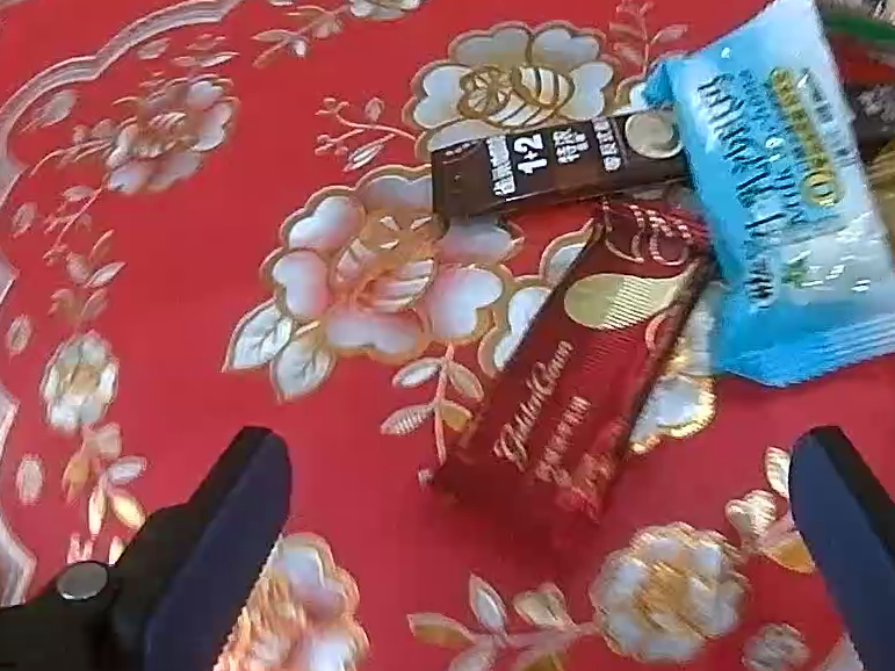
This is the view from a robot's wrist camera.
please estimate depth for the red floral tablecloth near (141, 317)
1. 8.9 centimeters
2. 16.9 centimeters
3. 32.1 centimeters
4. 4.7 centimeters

2

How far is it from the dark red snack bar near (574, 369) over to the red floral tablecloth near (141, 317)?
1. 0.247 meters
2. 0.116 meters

2

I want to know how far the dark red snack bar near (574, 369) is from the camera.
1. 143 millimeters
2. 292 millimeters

1

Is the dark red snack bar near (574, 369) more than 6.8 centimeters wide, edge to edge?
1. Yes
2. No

2

